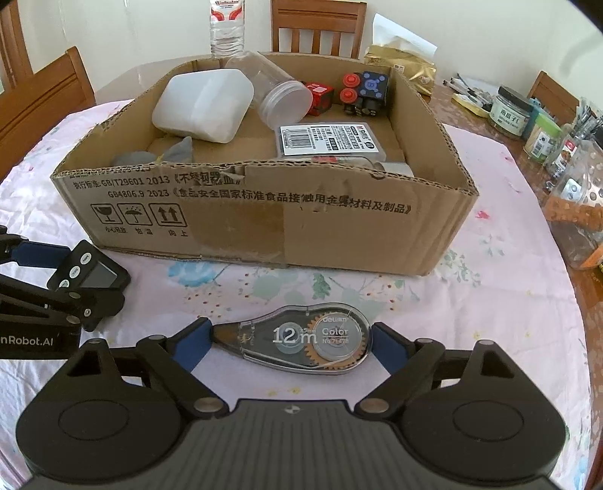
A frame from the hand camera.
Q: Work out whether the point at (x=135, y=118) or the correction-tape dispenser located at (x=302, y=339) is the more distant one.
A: The point at (x=135, y=118)
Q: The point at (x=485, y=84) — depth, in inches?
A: 33.9 in
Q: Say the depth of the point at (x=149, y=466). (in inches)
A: 1.3 in
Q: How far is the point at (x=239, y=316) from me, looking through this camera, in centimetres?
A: 16.1 cm
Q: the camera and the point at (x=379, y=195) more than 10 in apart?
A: No
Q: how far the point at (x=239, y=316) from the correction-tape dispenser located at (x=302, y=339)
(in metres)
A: 0.047 m
